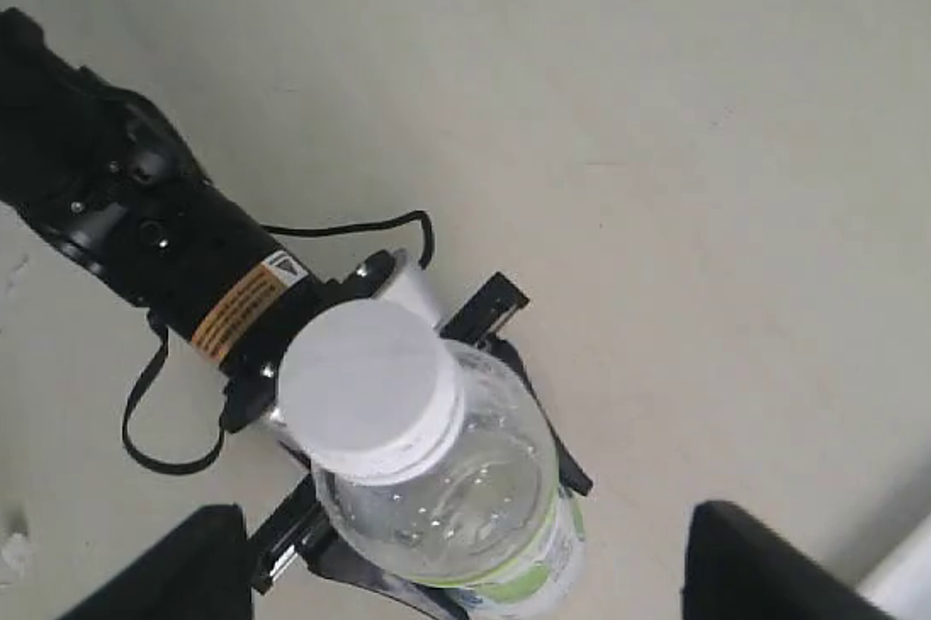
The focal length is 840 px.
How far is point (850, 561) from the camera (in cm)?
36.3
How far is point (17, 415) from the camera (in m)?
0.479
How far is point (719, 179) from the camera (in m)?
0.453
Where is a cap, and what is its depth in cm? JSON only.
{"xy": [371, 384], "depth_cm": 18.2}
